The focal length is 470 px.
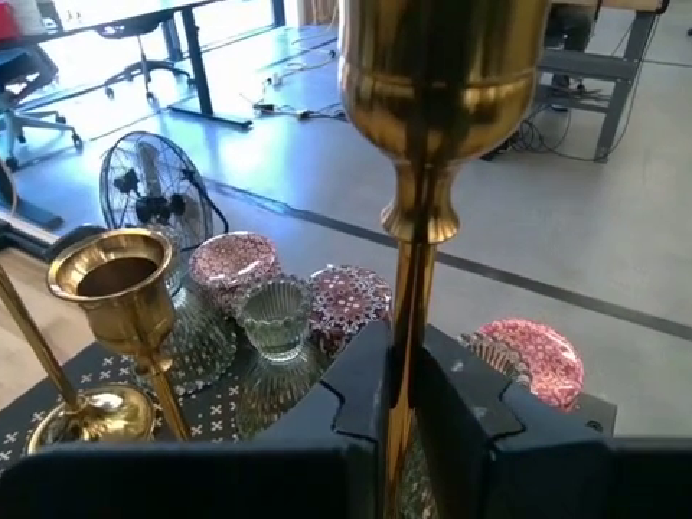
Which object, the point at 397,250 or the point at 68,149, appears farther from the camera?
the point at 68,149

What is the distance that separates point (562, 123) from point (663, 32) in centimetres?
259.9

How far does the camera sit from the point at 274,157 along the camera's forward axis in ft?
9.474

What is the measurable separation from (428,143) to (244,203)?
2.466 metres

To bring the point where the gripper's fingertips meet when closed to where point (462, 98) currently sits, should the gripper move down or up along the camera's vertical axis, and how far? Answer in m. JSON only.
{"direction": "up", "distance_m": 0.043}

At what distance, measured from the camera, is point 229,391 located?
0.291 metres

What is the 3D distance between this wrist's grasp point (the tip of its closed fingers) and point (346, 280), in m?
0.195

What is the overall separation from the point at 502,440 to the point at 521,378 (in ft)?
0.438

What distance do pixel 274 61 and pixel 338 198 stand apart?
8.173ft

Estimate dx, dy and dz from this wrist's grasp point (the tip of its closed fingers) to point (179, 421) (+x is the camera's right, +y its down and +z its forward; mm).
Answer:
(-77, 43, 69)

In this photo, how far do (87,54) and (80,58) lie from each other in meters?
0.065

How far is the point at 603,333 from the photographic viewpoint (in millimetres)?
1632

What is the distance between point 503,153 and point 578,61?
62.3 centimetres

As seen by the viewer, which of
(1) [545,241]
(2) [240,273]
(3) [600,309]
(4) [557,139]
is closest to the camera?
(2) [240,273]

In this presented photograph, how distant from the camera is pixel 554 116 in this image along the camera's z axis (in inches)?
124.86

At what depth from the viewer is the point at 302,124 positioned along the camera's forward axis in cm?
328.1

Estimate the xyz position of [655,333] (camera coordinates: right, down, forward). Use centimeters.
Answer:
(110.5, 26.5, 161.9)

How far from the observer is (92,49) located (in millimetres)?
3454

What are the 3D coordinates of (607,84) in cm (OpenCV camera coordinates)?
(165.7, -110.9, 288.2)

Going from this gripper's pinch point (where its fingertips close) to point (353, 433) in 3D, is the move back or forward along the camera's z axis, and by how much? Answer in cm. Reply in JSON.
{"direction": "back", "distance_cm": 5.0}

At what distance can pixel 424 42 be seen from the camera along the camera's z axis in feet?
0.215

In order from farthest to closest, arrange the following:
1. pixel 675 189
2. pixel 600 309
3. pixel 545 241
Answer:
pixel 675 189
pixel 545 241
pixel 600 309

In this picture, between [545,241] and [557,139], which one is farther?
[557,139]

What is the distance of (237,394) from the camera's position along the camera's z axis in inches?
11.40

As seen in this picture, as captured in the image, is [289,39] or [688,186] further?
[289,39]

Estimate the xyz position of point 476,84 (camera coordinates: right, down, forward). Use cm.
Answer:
(1.9, -2.6, 6.8)

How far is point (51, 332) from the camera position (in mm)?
525
